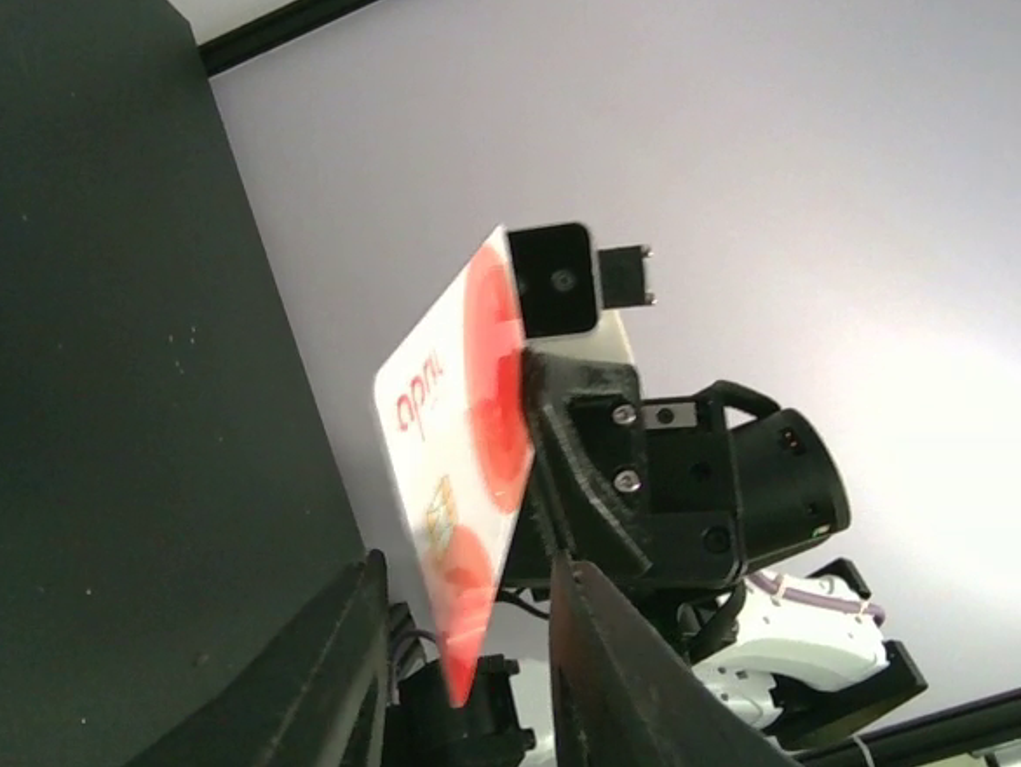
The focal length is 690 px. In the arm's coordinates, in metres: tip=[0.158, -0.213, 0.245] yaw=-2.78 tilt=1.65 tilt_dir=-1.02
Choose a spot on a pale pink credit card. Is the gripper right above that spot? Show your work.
Pale pink credit card: pixel (450, 386)
Where the gripper would land: (466, 595)
Gap right in the picture ~ -0.025 m
Gap up in the picture ~ 0.016 m
Picture right, in the arm's axes = (cos(yaw), sin(yaw)) = (cos(-2.78), sin(-2.78)) = (-0.935, -0.354)
Picture up, in the arm's axes = (-sin(yaw), cos(yaw)) = (0.354, -0.935)
Move = gap right * picture right + gap up * picture up = -0.025 * (-0.935, -0.354) + 0.016 * (0.354, -0.935) = (0.029, -0.006) m
New position = tip + move = (0.158, -0.213) + (0.029, -0.006) = (0.187, -0.219) m
Distance to move = sqrt(0.029**2 + (-0.006)**2) = 0.030 m
Lined up (within 0.02 m)? 0.030 >= 0.02, so no
